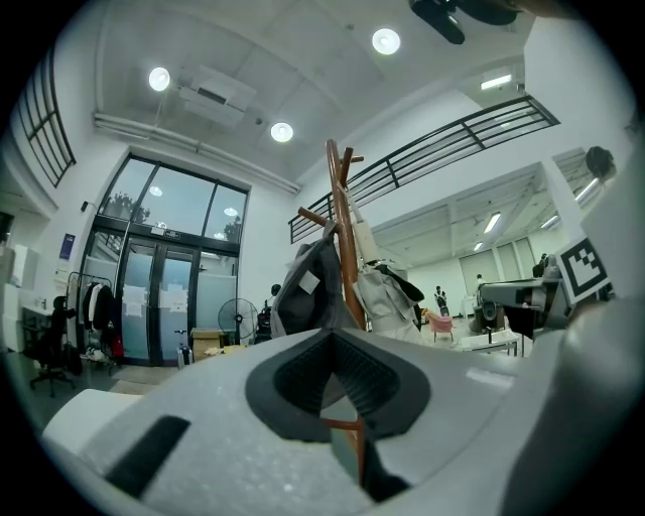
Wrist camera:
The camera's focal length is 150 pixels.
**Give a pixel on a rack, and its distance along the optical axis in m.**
(346,232), 0.3 metres

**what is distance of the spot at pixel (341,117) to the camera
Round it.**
2.9 metres

